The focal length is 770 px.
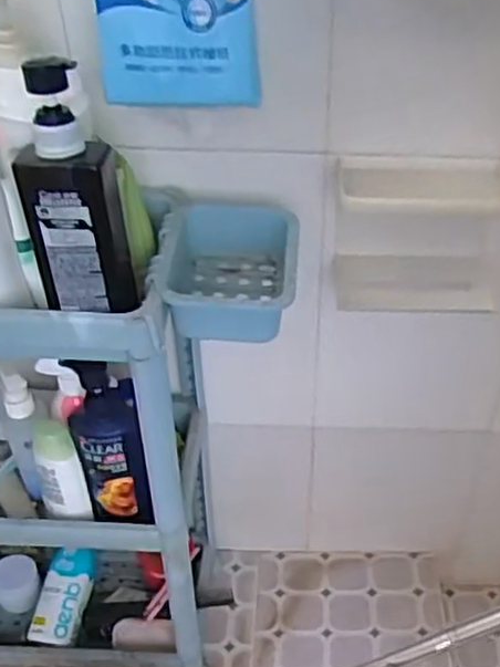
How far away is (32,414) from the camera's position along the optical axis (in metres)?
0.91

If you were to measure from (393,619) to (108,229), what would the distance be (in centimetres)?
77.9

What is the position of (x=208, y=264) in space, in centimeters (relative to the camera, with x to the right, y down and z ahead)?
(-4.2, -6.8, 84.3)

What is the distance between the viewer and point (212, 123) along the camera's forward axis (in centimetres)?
83.0

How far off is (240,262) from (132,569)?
63.0cm

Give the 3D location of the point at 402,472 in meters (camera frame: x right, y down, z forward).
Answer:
(0.231, 0.212, 1.134)

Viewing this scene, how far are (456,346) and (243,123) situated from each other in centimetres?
38.8

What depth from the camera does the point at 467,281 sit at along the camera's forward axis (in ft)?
2.83

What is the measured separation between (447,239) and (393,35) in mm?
227

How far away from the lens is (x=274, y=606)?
1.19 m

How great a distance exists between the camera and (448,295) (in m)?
0.84

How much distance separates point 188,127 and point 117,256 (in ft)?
0.61

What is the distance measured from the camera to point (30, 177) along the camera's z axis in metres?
0.65

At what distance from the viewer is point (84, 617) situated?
3.704ft

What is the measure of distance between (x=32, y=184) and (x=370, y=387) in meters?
0.55

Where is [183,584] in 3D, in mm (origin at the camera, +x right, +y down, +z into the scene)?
(-85, 316, 936)

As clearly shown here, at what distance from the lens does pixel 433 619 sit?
45.25 inches

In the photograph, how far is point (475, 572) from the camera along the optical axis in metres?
1.25
